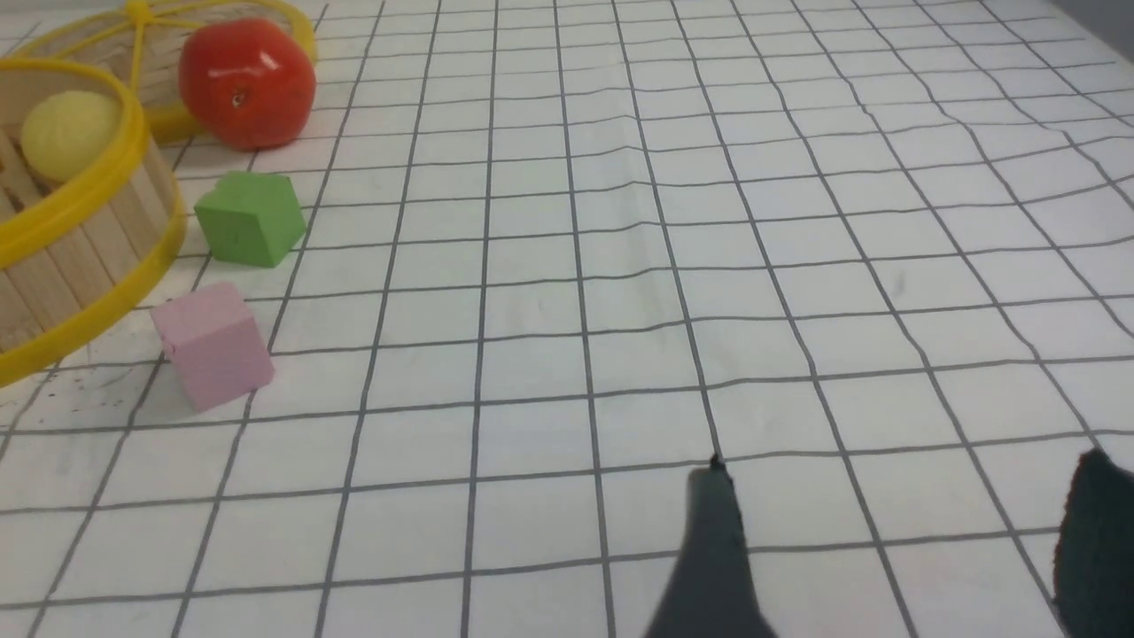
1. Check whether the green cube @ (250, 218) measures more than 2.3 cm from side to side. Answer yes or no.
yes
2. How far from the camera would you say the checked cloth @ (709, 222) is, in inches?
It's about 17.3 in away.
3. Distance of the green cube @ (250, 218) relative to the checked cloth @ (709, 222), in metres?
Estimated: 0.238 m.
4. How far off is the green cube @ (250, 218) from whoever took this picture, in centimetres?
It's 40.1 cm away.
